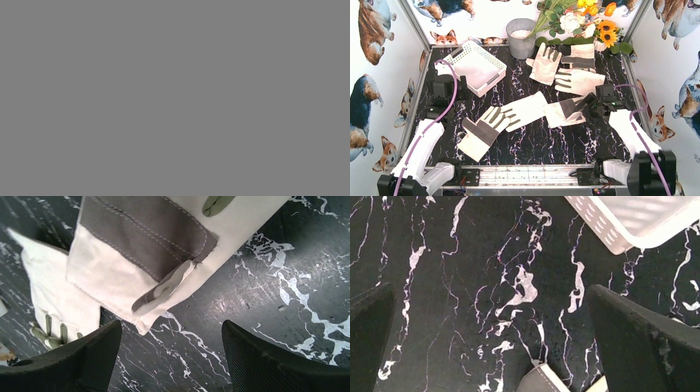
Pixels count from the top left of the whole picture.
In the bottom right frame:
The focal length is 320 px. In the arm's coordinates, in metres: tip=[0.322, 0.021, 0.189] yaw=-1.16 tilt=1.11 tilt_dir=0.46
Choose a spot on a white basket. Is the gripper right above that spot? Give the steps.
White basket: pixel (594, 217)
Going straight down, the gripper lands at: (513, 311)
Error right in the image ≈ 0.078 m
Error up in the image ≈ 0.082 m
Image right, in the arm's axes = (cos(yaw), sin(yaw)) = (cos(-1.16), sin(-1.16)) = (0.399, -0.917)
Image up, in the arm's axes = (-sin(yaw), cos(yaw)) = (0.917, 0.399)
Move = error right × image right + error up × image up = 0.078 × (0.399, -0.917) + 0.082 × (0.917, 0.399) = (0.106, -0.039) m
New position = tip + move = (0.322, 0.021) + (0.106, -0.039) = (0.428, -0.018) m
Length of the move = √(0.106² + (-0.039)²) = 0.113 m
Lined up (within 0.02 m)? 0.113 ≥ 0.02, so no
